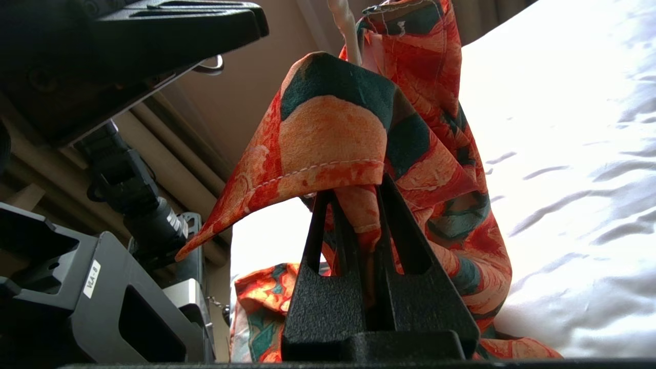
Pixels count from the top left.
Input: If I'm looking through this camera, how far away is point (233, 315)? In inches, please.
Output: 22.6 in
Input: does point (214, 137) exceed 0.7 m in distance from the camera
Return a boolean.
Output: true
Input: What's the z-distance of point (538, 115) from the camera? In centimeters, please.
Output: 53.2 cm
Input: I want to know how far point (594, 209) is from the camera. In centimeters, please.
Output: 38.7 cm
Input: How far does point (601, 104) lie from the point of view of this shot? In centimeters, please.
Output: 48.7 cm
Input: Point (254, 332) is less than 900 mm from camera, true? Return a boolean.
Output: true
